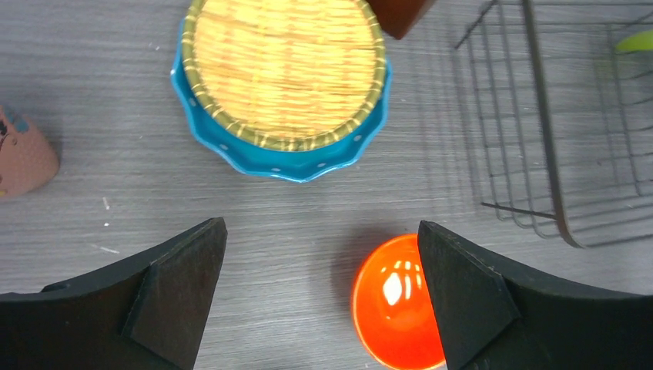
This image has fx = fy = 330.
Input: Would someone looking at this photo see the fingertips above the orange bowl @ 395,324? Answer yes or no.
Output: Yes.
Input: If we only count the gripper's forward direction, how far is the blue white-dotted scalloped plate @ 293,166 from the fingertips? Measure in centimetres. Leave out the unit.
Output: 12.5
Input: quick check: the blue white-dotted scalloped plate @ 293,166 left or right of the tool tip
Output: left
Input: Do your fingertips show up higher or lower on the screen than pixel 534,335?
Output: Higher.
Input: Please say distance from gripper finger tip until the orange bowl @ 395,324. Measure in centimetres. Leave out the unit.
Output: 19.1
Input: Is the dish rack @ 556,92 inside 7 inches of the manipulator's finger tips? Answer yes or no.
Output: No.
